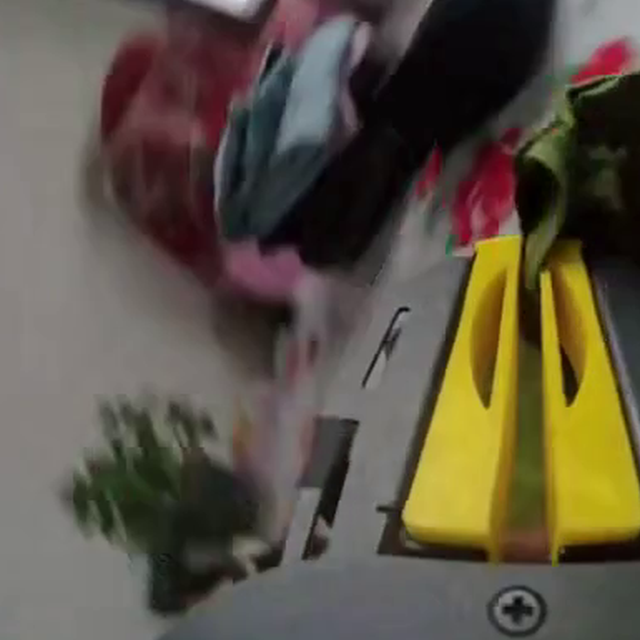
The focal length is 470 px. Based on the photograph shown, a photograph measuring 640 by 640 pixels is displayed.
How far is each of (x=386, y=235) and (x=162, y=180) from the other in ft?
3.906

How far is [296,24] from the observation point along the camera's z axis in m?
1.917

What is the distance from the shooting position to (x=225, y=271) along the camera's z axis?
1.594m

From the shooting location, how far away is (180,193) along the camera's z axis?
71.32 inches

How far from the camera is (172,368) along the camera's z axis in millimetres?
2099

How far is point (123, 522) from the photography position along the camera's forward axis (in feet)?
4.054

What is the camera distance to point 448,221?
2.193ft

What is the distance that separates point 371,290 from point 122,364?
4.905 feet

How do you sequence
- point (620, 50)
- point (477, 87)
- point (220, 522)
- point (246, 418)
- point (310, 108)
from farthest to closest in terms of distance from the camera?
1. point (246, 418)
2. point (220, 522)
3. point (310, 108)
4. point (477, 87)
5. point (620, 50)

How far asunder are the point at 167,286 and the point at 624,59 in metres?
2.087

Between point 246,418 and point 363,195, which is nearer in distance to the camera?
point 363,195

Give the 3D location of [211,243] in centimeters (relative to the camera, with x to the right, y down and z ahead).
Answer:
(-45.0, -29.7, 193.6)

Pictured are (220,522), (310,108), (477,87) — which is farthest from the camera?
(220,522)

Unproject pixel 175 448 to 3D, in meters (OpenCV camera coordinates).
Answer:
(-0.477, 0.405, 1.505)

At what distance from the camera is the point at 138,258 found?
2.149 metres

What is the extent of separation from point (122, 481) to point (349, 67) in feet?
3.947

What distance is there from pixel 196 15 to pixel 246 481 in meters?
1.861

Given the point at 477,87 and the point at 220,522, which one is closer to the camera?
the point at 477,87

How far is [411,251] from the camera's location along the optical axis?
0.786 metres

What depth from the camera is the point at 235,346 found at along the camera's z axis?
2.169 metres

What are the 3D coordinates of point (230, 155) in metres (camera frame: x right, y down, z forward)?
(-0.196, -0.323, 0.936)

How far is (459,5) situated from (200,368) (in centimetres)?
187.6

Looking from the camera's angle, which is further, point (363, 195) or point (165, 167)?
point (165, 167)
